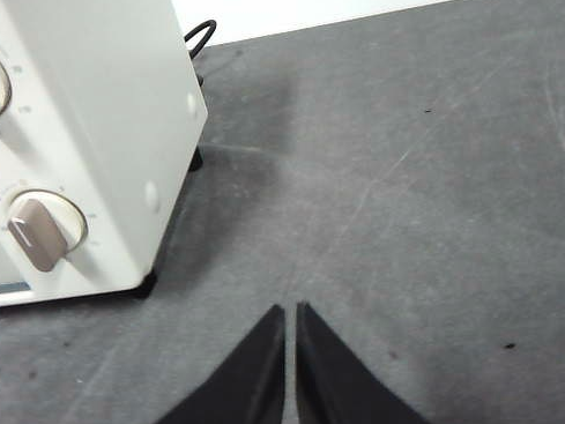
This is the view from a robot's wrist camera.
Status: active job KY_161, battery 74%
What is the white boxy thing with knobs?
A toaster oven

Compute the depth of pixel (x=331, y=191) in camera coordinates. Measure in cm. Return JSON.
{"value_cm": 36.8}

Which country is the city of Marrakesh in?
Morocco

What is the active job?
KY_161

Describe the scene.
A white appliance with control knobs, which looks like a toaster oven, stands at the left on a scuffed dark grey surface. A black cable shows behind it, and the rest of the surface is mostly empty. Dark gripper fingers reach in from the bottom edge.

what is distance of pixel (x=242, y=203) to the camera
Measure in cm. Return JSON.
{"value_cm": 37.9}

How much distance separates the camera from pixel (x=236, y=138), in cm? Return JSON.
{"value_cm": 46.7}

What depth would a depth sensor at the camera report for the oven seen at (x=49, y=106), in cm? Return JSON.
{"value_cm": 22.0}

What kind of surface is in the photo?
A scuffed dark grey tabletop

